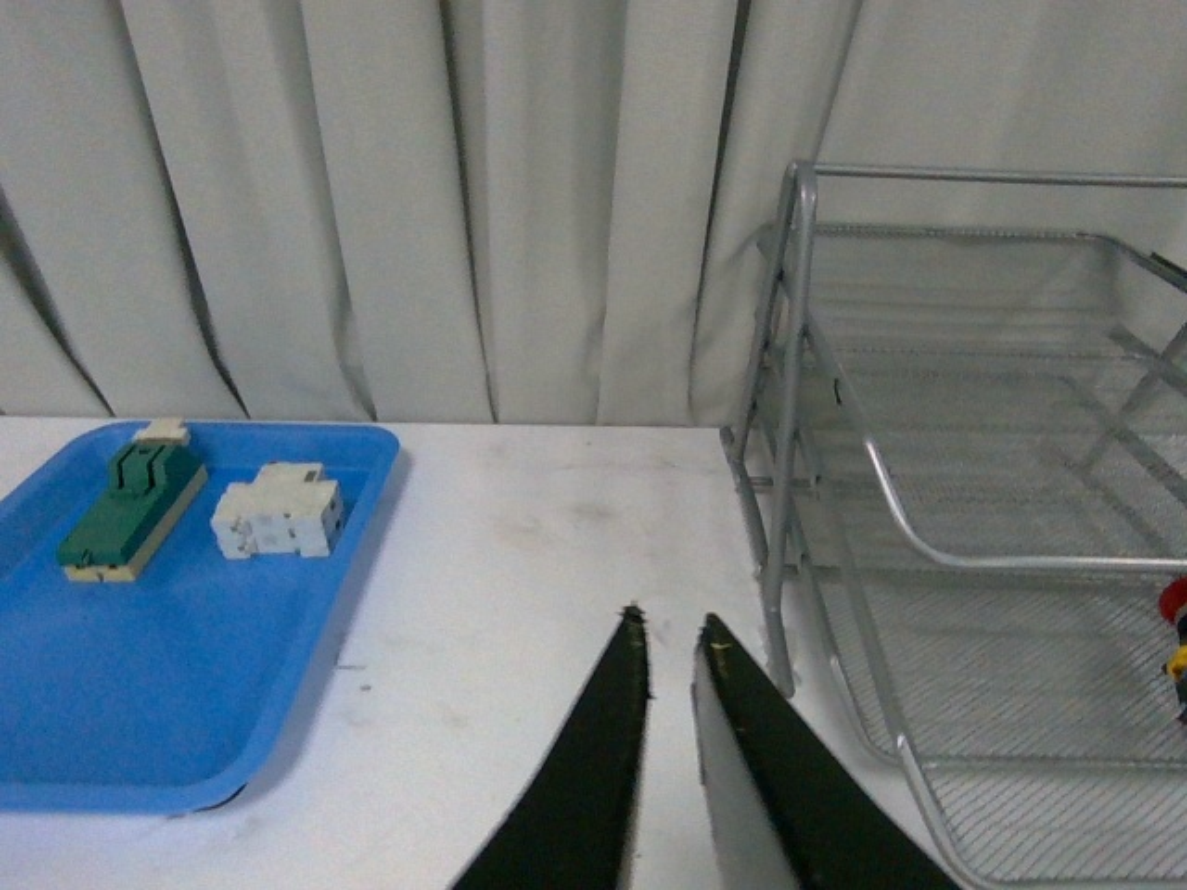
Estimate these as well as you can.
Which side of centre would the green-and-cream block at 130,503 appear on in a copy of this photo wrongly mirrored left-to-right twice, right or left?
left

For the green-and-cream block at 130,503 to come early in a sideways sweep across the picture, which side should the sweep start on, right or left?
left

